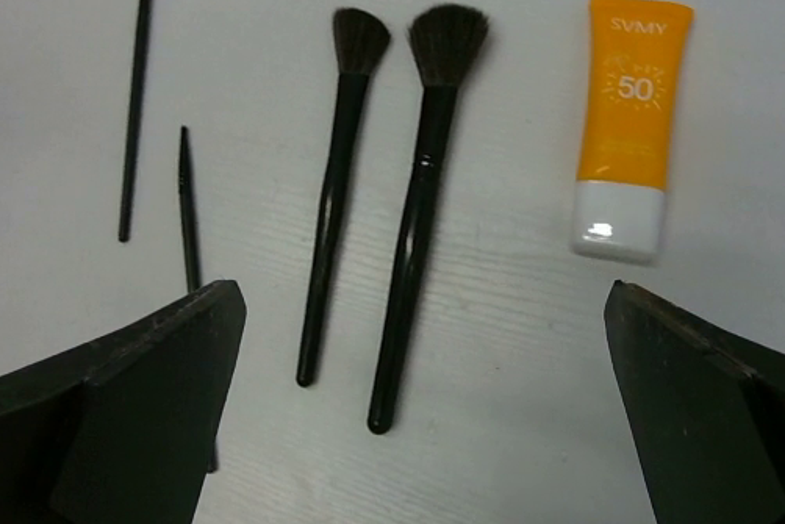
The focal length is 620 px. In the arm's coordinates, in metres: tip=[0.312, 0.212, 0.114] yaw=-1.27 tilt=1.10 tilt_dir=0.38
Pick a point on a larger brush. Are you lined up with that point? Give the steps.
Larger brush: pixel (418, 227)
Where the gripper would land if lowered vertically: (466, 323)
Gap right in the image ~ -0.019 m
Gap up in the image ~ 0.039 m
Image right, in the arm's axes = (cos(yaw), sin(yaw)) = (cos(-1.27), sin(-1.27)) = (0.296, -0.955)
Image up, in the arm's axes = (-sin(yaw), cos(yaw)) = (0.955, 0.296)
Move = gap right * image right + gap up * image up = -0.019 * (0.296, -0.955) + 0.039 * (0.955, 0.296) = (0.032, 0.030) m
Goal = tip + move = (0.312, 0.212) + (0.032, 0.030) = (0.344, 0.242) m
Distance to move = sqrt(0.032**2 + 0.030**2) = 0.044 m
Lined up (within 0.02 m)? 0.044 >= 0.02, so no
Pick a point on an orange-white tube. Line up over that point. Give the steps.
Orange-white tube: pixel (632, 125)
Where the gripper would land if lowered vertically: (466, 323)
Gap right in the image ~ 0.070 m
Gap up in the image ~ 0.077 m
Image right, in the arm's axes = (cos(yaw), sin(yaw)) = (cos(-1.27), sin(-1.27)) = (0.296, -0.955)
Image up, in the arm's axes = (-sin(yaw), cos(yaw)) = (0.955, 0.296)
Move = gap right * image right + gap up * image up = 0.070 * (0.296, -0.955) + 0.077 * (0.955, 0.296) = (0.094, -0.044) m
Goal = tip + move = (0.312, 0.212) + (0.094, -0.044) = (0.406, 0.168) m
Distance to move = sqrt(0.094**2 + (-0.044)**2) = 0.104 m
Already lined up (within 0.02 m)? 0.104 >= 0.02, so no
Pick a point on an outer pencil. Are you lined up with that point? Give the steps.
Outer pencil: pixel (135, 94)
Where the gripper would land if lowered vertically: (466, 323)
Gap right in the image ~ -0.165 m
Gap up in the image ~ 0.115 m
Image right, in the arm's axes = (cos(yaw), sin(yaw)) = (cos(-1.27), sin(-1.27)) = (0.296, -0.955)
Image up, in the arm's axes = (-sin(yaw), cos(yaw)) = (0.955, 0.296)
Move = gap right * image right + gap up * image up = -0.165 * (0.296, -0.955) + 0.115 * (0.955, 0.296) = (0.061, 0.192) m
Goal = tip + move = (0.312, 0.212) + (0.061, 0.192) = (0.373, 0.404) m
Distance to move = sqrt(0.061**2 + 0.192**2) = 0.201 m
Lined up (within 0.02 m)? 0.201 >= 0.02, so no
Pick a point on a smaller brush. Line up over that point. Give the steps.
Smaller brush: pixel (335, 196)
Where the gripper would land if lowered vertically: (466, 323)
Gap right in the image ~ -0.057 m
Gap up in the image ~ 0.055 m
Image right, in the arm's axes = (cos(yaw), sin(yaw)) = (cos(-1.27), sin(-1.27)) = (0.296, -0.955)
Image up, in the arm's axes = (-sin(yaw), cos(yaw)) = (0.955, 0.296)
Move = gap right * image right + gap up * image up = -0.057 * (0.296, -0.955) + 0.055 * (0.955, 0.296) = (0.036, 0.071) m
Goal = tip + move = (0.312, 0.212) + (0.036, 0.071) = (0.348, 0.283) m
Distance to move = sqrt(0.036**2 + 0.071**2) = 0.080 m
Already lined up (within 0.02 m)? 0.080 >= 0.02, so no
